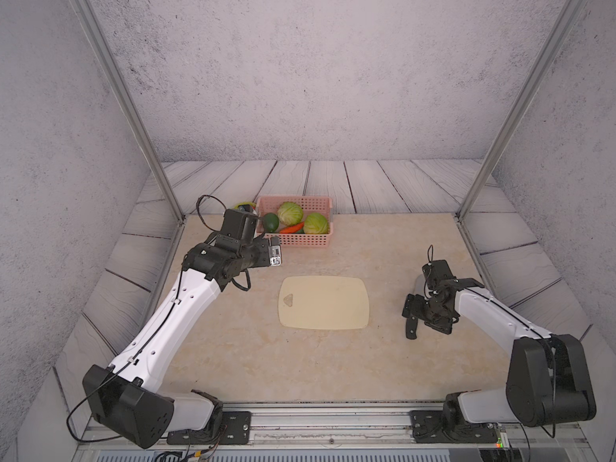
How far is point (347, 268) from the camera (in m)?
1.064
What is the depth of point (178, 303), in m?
0.460
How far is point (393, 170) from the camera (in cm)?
110.8
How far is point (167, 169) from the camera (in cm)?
110.4
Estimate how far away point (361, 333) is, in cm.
91.7
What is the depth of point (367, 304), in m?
0.972
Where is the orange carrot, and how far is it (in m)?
(293, 228), 1.175 m
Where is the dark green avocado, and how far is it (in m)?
(269, 221), 1.168 m
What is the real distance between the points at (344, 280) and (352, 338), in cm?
20.5
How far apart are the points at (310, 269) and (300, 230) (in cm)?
17.0
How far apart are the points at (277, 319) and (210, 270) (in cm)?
48.8
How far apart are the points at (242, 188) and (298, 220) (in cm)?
25.3
